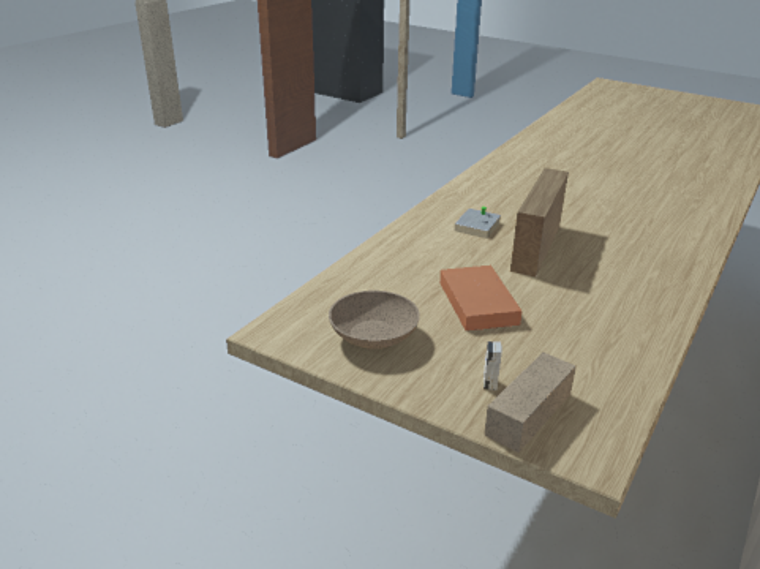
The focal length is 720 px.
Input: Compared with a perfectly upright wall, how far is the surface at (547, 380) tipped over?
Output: Approx. 89°.
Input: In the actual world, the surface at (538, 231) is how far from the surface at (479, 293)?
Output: Approx. 6.0 in.
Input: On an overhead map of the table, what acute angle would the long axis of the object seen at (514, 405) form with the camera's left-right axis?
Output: Approx. 51°.
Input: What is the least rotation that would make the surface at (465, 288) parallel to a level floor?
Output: Approx. 0°.
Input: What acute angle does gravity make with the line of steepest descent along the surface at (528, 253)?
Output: Approx. 0°.
